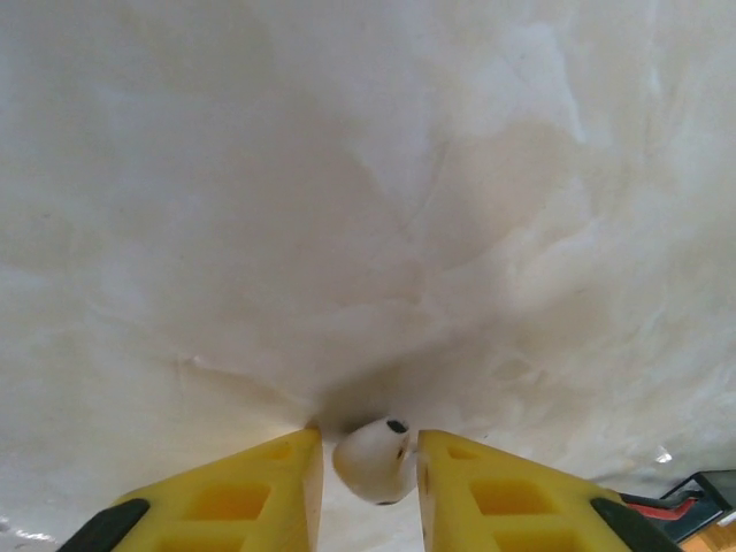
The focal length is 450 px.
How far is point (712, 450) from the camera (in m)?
0.207
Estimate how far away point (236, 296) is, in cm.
6.3
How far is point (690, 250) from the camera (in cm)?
9.5
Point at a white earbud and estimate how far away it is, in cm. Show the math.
Pixel: (374, 462)
Endpoints: (342, 480), (412, 449)
Apparent size = √((412 − 342)² + (480 − 449)²) = 77 px
Physical size ≈ 1.5 cm
Depth = focal length × physical size / apparent size = 450 × 1.5 / 77 = 8.8 cm
